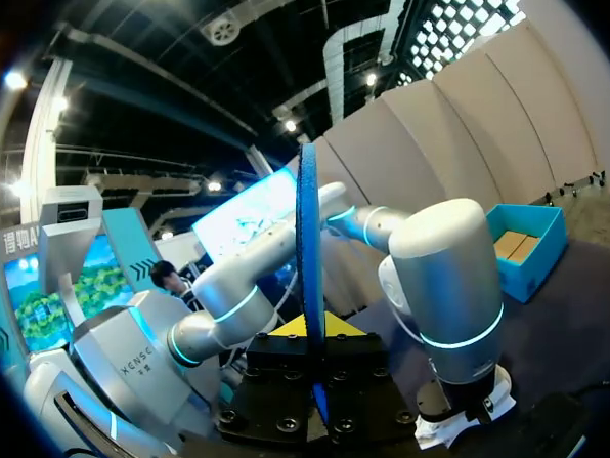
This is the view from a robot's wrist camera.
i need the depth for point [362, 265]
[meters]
2.072 m.
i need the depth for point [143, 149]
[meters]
3.511 m.
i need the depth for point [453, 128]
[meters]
1.612 m.
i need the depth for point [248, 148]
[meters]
5.793 m.
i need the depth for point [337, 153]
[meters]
1.899 m.
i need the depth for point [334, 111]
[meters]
5.631 m.
